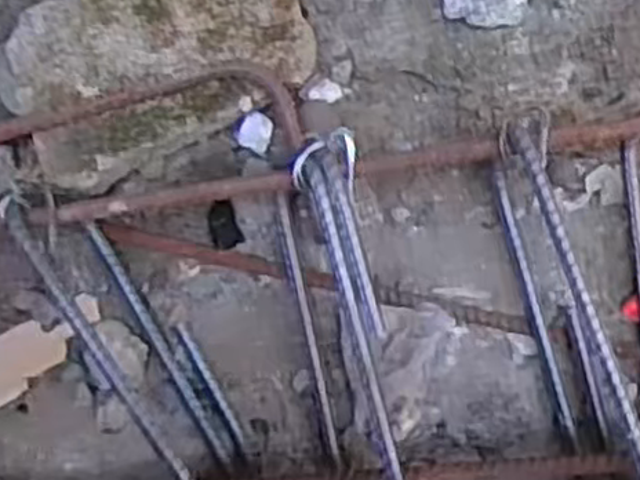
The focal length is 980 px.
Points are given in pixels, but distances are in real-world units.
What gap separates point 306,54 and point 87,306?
204 mm

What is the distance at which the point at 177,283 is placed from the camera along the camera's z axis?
23.87 inches

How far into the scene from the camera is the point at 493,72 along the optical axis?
22.52 inches

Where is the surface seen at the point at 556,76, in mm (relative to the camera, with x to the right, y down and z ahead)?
(139, -96, 564)

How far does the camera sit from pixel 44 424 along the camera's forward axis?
625 millimetres

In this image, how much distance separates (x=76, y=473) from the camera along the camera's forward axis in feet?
2.056

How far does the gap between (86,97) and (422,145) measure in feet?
0.644

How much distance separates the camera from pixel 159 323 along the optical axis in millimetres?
610

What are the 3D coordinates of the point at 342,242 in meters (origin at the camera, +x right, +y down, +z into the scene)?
(0.011, 0.001, 0.487)

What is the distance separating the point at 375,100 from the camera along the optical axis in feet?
1.936

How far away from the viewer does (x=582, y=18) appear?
0.561 m

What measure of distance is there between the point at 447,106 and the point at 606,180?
104mm

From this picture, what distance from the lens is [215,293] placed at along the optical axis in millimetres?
603

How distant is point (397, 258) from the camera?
58.8 centimetres

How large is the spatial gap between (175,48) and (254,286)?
0.148 metres

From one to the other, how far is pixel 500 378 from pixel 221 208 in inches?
7.72

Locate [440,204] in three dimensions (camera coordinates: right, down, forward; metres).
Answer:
(0.072, -0.021, 0.584)

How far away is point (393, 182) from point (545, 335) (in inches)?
5.02
